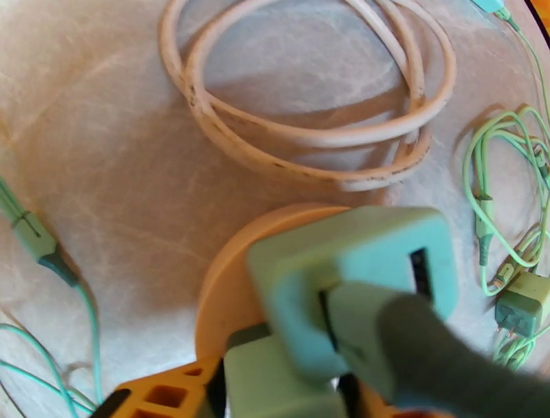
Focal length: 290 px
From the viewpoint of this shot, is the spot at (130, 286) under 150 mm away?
yes
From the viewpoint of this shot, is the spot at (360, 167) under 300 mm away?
yes
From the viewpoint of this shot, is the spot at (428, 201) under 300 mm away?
yes
